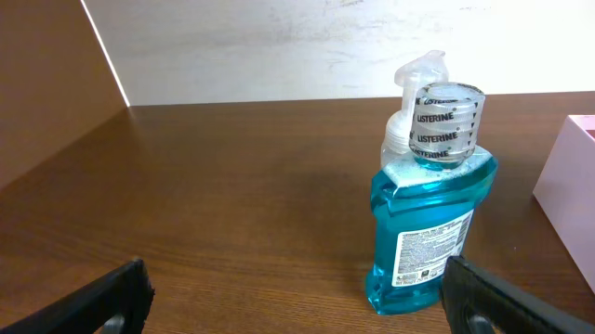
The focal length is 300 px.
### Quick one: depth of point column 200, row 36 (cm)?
~57.4 cm

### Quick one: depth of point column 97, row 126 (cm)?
~61.9 cm

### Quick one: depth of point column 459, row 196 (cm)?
~16.5 cm

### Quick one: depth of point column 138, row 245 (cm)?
~32.3 cm

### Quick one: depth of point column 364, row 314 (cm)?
~23.5 cm

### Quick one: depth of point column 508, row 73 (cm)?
~51.4 cm

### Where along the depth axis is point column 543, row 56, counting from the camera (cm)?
~48.8 cm

